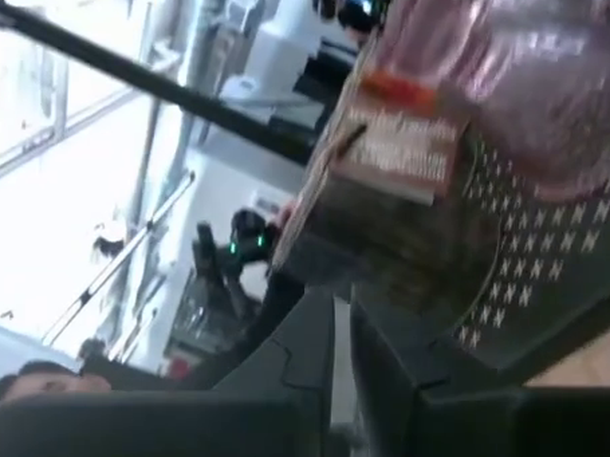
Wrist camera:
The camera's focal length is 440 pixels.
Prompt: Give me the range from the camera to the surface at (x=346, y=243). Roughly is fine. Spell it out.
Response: Twenty centimetres

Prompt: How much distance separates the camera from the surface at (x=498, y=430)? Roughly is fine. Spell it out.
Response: Four centimetres

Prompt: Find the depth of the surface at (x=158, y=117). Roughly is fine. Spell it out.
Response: Three hundred fifty-eight centimetres

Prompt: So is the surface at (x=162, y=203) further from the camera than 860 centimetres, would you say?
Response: No

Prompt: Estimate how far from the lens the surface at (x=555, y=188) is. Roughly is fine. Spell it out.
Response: Seventeen centimetres

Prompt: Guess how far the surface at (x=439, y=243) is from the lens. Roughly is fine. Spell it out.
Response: Twenty centimetres

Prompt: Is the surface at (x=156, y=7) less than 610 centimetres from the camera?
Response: Yes

